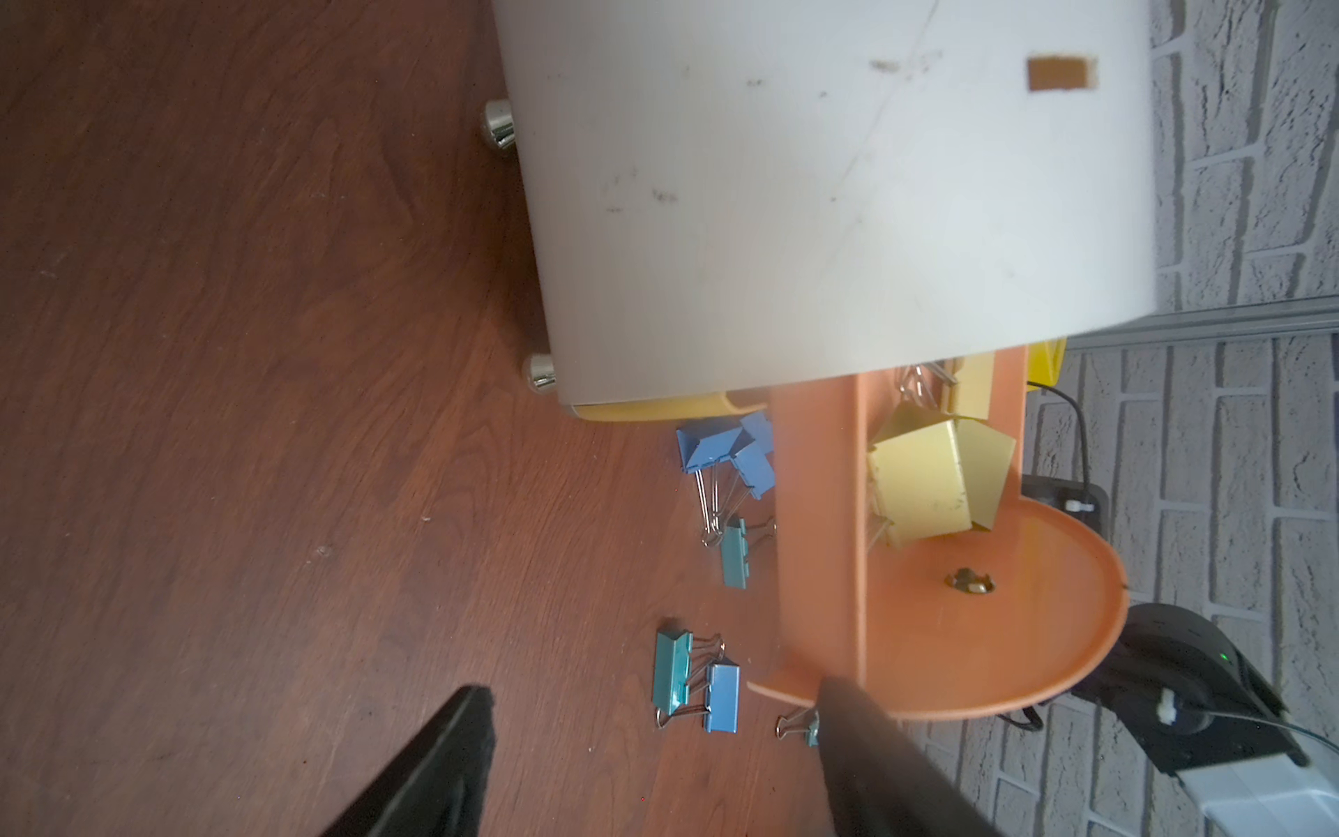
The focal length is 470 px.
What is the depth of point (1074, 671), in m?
0.14
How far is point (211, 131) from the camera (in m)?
0.19
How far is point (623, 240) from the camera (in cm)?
14.5
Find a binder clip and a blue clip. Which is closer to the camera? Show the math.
Binder clip: at (802, 722), depth ≈ 48.9 cm
Blue clip: at (722, 672), depth ≈ 39.0 cm
Depths: 39.0 < 48.9
Answer: blue clip
